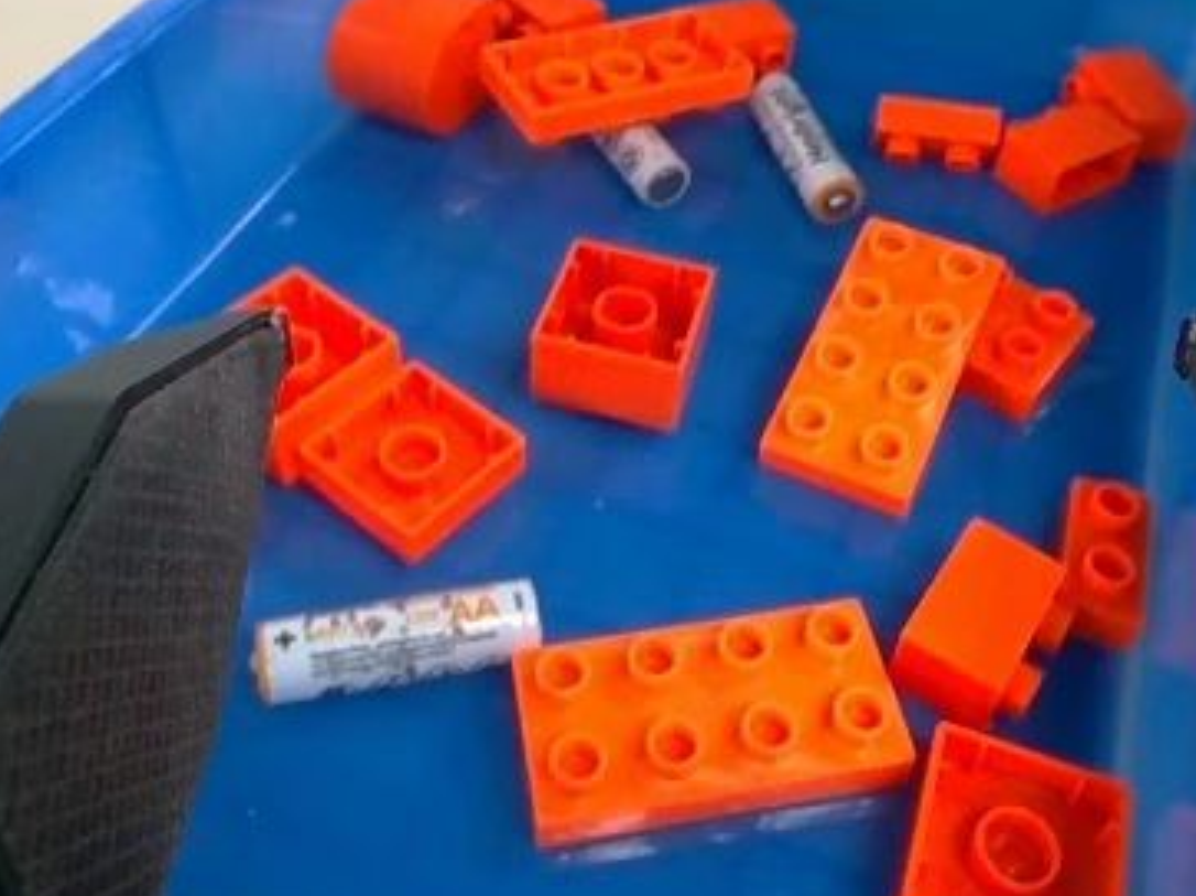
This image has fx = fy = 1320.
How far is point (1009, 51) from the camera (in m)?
0.351
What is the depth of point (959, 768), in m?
0.197
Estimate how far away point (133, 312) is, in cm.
26.7
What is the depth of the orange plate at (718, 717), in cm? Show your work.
True size ≈ 5.6 cm
Edges: (528, 750), (890, 689)
Size in pixels = √((890 - 528)² + (750 - 689)²) = 367 px
Depth = focal length · true size / size in pixels = 1320 · 5.6 / 367 = 20.1 cm
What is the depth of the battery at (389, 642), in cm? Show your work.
True size ≈ 4.6 cm
Edges: (252, 666), (538, 617)
Size in pixels = √((538 - 252)² + (666 - 617)²) = 290 px
Depth = focal length · true size / size in pixels = 1320 · 4.6 / 290 = 20.9 cm
